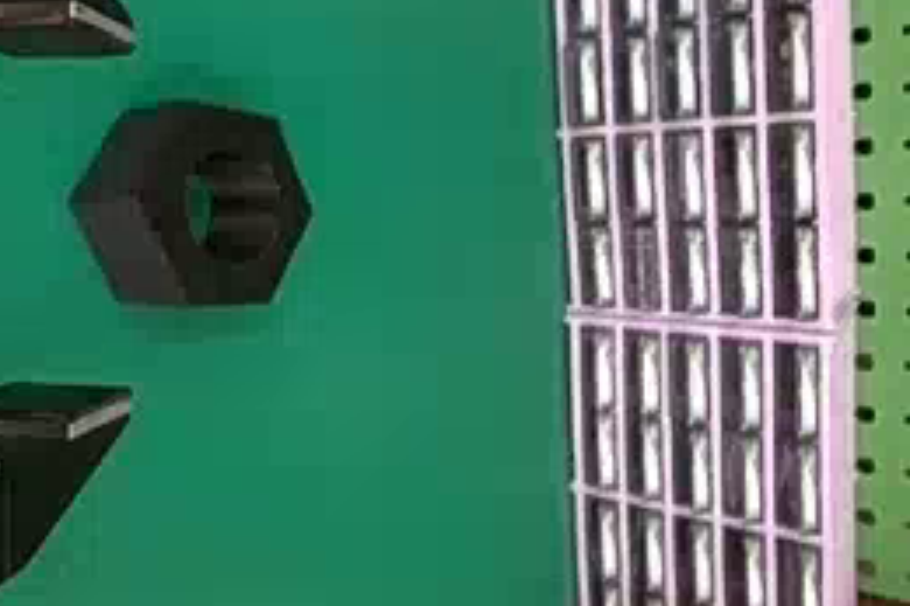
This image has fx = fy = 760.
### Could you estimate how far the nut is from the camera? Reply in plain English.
Around 295 millimetres.

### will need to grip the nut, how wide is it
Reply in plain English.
I'd say 102 millimetres.

